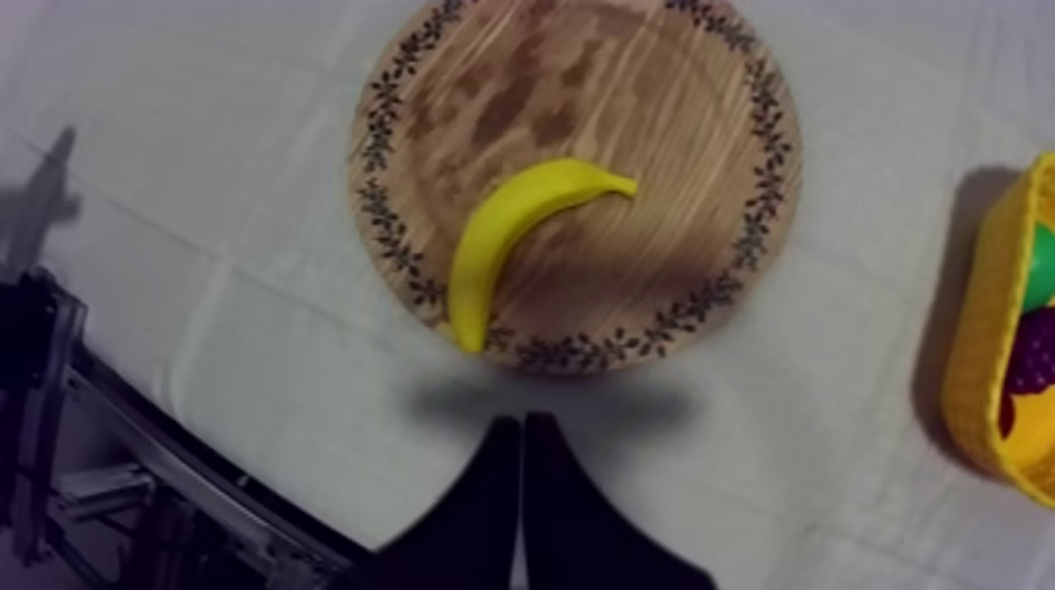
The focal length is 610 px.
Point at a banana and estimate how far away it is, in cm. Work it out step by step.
Location: (565, 181)
Edge pixels: (449, 308), (592, 164)
Size in pixels = sqrt((592 - 449)^2 + (308 - 164)^2) = 203 px
True size: about 12.3 cm
Distance = focal length * true size / size in pixels = 610 * 12.3 / 203 = 37.0 cm
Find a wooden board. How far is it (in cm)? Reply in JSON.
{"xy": [631, 85], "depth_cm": 39.5}
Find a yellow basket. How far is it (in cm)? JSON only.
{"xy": [986, 327], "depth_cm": 28.8}
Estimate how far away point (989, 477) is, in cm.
34.1
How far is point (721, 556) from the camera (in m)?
0.36
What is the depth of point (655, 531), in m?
0.37
